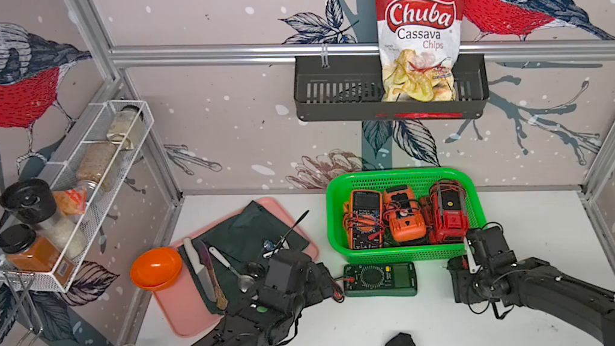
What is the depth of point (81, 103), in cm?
90.8
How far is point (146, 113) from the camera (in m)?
0.928
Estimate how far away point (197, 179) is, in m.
1.250
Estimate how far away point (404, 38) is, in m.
0.839
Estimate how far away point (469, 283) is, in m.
0.877
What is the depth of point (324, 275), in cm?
81.3
